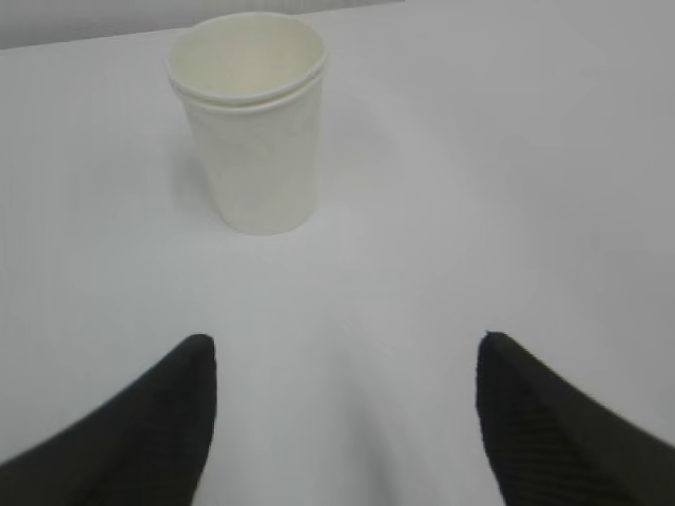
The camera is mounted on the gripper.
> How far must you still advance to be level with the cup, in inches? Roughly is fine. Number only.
4
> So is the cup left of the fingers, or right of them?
left
